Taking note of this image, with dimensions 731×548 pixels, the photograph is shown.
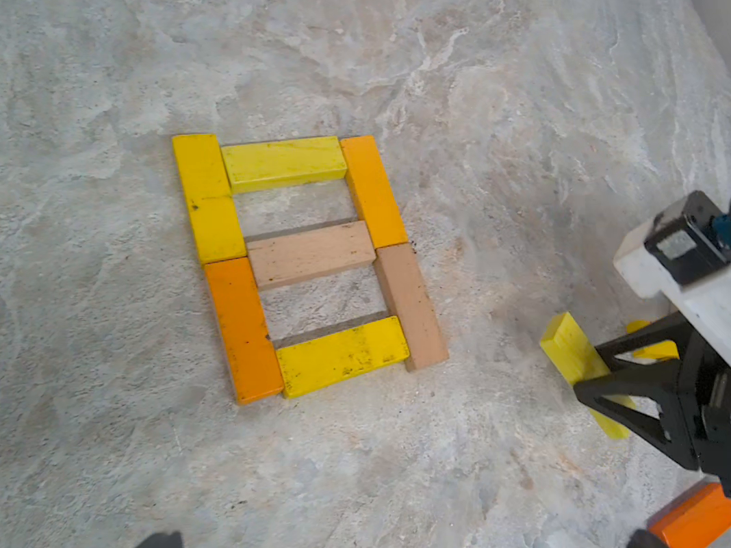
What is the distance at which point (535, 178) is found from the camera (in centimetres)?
43.2

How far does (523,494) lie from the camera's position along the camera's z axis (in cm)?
32.0

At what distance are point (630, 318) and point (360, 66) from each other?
32.8 cm

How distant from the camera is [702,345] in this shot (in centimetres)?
24.5

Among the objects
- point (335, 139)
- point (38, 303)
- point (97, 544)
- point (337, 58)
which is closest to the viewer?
point (97, 544)

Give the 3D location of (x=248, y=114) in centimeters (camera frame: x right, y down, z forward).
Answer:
(-8.8, -11.4, 36.4)

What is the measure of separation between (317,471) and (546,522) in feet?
0.561

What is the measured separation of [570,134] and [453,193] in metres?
0.172

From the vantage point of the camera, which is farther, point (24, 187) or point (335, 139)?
point (335, 139)

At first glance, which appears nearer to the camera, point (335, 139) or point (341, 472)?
point (341, 472)

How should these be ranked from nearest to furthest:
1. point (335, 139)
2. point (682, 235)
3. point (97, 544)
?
1. point (682, 235)
2. point (97, 544)
3. point (335, 139)

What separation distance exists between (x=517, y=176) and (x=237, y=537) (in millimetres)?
352

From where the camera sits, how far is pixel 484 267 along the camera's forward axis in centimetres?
38.0

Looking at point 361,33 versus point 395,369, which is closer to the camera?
point 395,369

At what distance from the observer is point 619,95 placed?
1.710 ft

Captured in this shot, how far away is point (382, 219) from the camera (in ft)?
1.151

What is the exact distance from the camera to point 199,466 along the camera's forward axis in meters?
0.272

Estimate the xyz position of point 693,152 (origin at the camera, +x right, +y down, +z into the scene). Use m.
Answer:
(0.399, -0.137, 0.529)

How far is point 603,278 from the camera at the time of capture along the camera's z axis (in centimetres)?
41.5

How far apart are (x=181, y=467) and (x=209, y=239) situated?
131 millimetres

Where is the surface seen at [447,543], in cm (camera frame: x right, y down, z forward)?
(5.4, 16.6, 29.4)

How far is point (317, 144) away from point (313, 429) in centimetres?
19.6

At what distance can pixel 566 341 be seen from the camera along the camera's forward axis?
0.323 meters
